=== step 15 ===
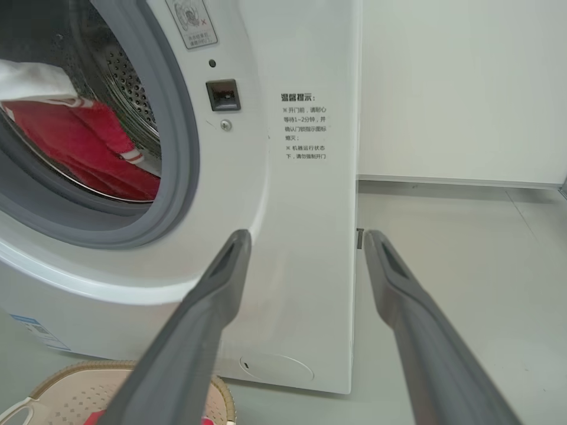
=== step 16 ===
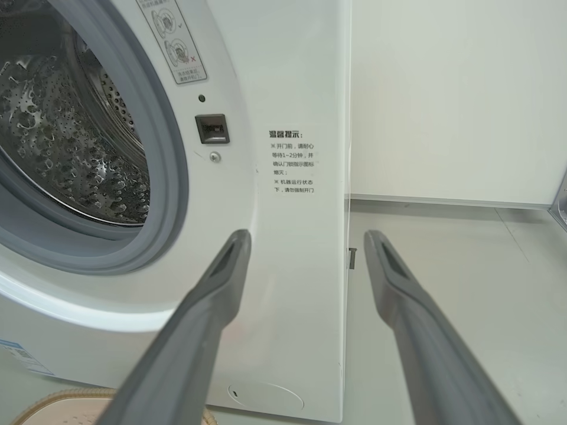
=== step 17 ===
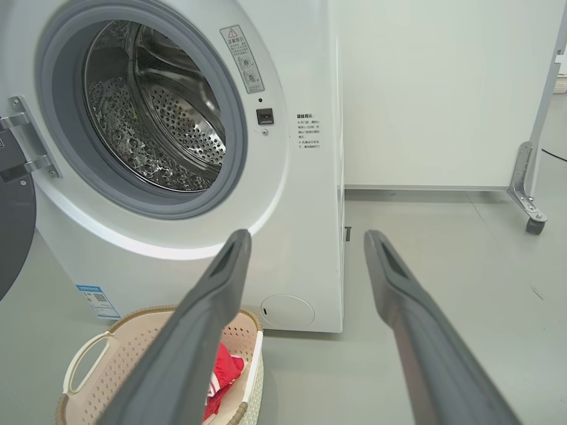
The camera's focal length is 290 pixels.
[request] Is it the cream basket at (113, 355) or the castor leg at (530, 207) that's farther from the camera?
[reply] The castor leg, it's more distant.
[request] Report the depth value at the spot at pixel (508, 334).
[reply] It's 554 mm away.
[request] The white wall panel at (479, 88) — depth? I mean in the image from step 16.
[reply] Somewhere near 615 mm.
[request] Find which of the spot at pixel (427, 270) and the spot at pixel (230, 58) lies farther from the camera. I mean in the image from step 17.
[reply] The more distant is the spot at pixel (427, 270).
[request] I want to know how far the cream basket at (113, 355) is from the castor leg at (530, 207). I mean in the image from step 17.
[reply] roughly 1105 mm
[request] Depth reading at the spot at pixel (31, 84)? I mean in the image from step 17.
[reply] It's about 415 mm away.
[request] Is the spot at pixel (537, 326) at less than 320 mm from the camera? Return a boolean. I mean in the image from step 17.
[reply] false
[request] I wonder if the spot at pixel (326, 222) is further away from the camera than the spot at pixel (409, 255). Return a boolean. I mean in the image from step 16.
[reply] false
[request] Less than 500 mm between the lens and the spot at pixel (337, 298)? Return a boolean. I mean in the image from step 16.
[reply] true
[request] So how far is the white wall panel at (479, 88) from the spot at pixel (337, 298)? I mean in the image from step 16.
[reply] They're about 637 mm apart.
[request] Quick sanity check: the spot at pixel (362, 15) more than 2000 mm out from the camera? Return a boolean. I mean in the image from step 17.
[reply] false
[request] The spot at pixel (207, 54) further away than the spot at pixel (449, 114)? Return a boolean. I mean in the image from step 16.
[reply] false
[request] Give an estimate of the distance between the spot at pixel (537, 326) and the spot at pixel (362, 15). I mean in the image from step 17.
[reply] Roughly 838 mm in a straight line.
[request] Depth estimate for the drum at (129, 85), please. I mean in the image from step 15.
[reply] 582 mm, roughly.
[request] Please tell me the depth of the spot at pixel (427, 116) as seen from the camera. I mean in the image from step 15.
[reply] Roughly 700 mm.
